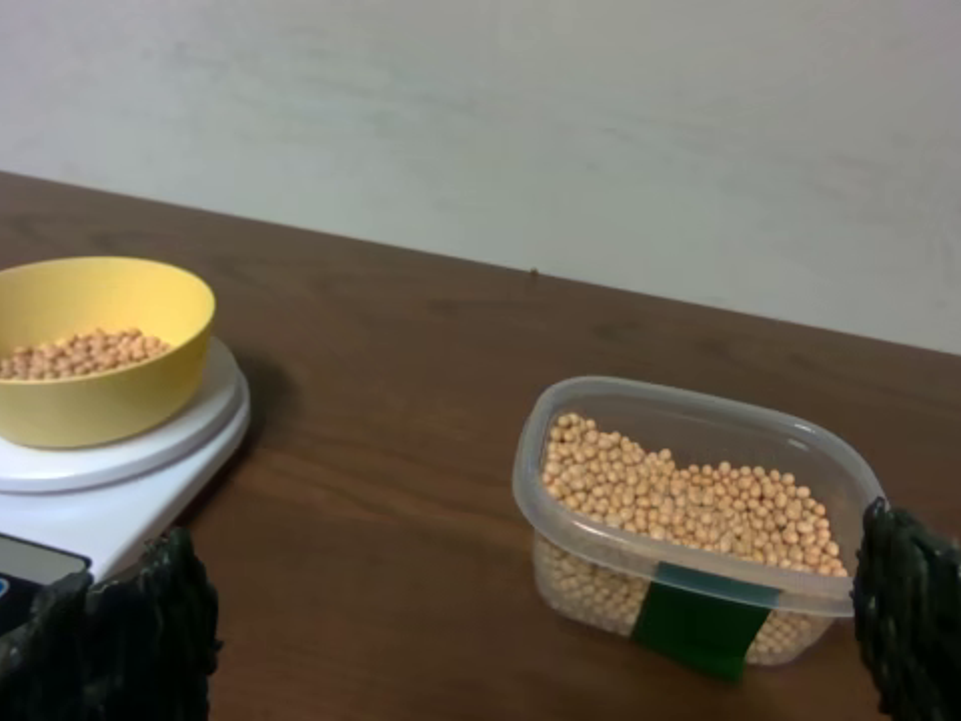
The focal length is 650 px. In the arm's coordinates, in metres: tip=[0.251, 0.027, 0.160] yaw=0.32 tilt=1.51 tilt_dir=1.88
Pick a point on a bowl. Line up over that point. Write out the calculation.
Bowl: at (45, 301)
Going straight down, the gripper lands: below the picture
Error right in the picture ≈ -0.237 m
Error up in the picture ≈ 0.242 m
Picture right, in the arm's axes = (cos(yaw), sin(yaw)) = (cos(0.32), sin(0.32)) = (0.949, 0.315)
Picture up, in the arm's axes = (-sin(yaw), cos(yaw)) = (-0.315, 0.949)
Move = error right × picture right + error up × picture up = -0.237 × (0.949, 0.315) + 0.242 × (-0.315, 0.949) = (-0.301, 0.155) m
Goal = tip + move = (0.251, 0.027) + (-0.301, 0.155) = (-0.050, 0.182) m
Length of the move = √((-0.301)² + 0.155²) = 0.339 m
Already lined up (within 0.02 m)? 0.339 ≥ 0.02, so no
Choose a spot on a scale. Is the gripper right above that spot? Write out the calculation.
Scale: at (9, 517)
Going straight down, the gripper lands: below the picture
Error right in the picture ≈ -0.198 m
Error up in the picture ≈ 0.139 m
Picture right, in the arm's axes = (cos(yaw), sin(yaw)) = (cos(0.32), sin(0.32)) = (0.949, 0.315)
Picture up, in the arm's axes = (-sin(yaw), cos(yaw)) = (-0.315, 0.949)
Move = error right × picture right + error up × picture up = -0.198 × (0.949, 0.315) + 0.139 × (-0.315, 0.949) = (-0.232, 0.070) m
Goal = tip + move = (0.251, 0.027) + (-0.232, 0.070) = (0.019, 0.097) m
Length of the move = √((-0.232)² + 0.070²) = 0.242 m
Lined up (within 0.02 m)? 0.242 ≥ 0.02, so no
